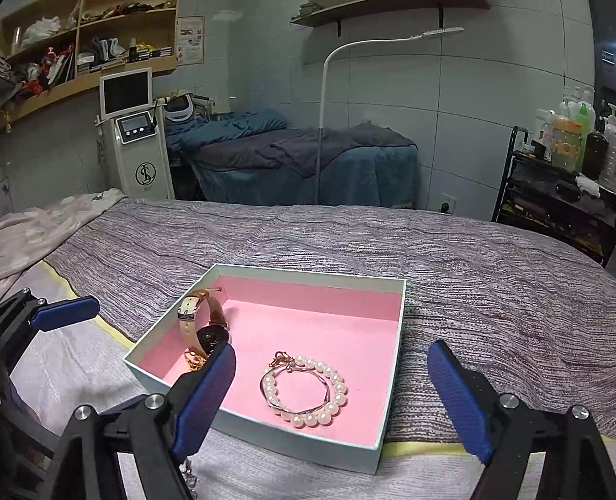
### Camera-to-blanket at column 491, row 255 range?
about 314 mm

### How far off is pixel column 92, row 262 from the blanket at column 491, row 255?
about 663 mm

### please estimate depth for pixel column 544, row 311
about 236 mm

